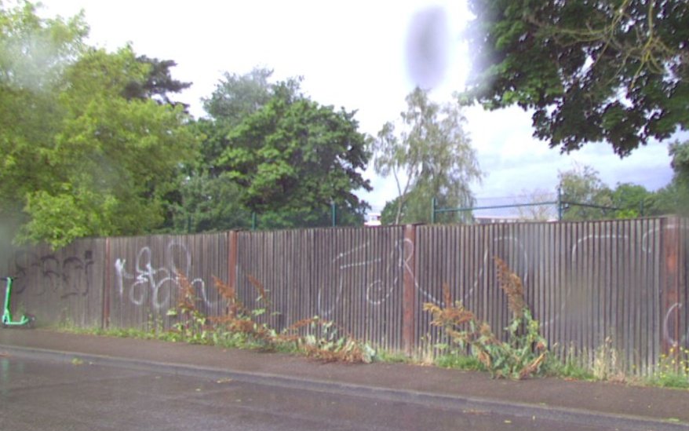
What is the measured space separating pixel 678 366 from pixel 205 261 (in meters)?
8.86

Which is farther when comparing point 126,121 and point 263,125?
point 263,125

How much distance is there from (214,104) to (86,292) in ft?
188

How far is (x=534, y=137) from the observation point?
19479 millimetres

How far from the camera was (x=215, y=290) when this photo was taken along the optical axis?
14.9 meters

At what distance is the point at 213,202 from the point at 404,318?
4681cm

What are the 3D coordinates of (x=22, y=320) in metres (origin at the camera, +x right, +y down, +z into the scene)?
(-7.24, 2.31, 17.90)

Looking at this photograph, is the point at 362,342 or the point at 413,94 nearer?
the point at 362,342

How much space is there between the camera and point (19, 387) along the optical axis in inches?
750

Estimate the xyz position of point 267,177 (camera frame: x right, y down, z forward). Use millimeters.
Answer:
(-6192, -3066, 64636)

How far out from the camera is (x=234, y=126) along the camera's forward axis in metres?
70.1

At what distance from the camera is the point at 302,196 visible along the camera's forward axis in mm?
66648

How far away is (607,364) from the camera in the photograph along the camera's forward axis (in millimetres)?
9709

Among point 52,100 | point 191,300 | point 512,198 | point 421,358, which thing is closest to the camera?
point 421,358

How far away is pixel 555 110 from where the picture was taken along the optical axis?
2037cm

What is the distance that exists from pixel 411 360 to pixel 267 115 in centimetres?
5761

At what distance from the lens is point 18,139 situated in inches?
754

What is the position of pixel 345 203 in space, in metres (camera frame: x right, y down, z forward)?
(0.17, -0.98, 70.52)

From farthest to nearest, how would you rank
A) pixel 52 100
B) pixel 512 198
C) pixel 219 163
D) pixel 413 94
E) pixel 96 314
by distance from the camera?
pixel 413 94, pixel 219 163, pixel 52 100, pixel 96 314, pixel 512 198

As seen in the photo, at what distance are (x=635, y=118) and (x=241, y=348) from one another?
10.3 m

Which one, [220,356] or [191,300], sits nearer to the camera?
[220,356]

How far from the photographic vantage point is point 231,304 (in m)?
13.4

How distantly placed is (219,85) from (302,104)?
10761 mm
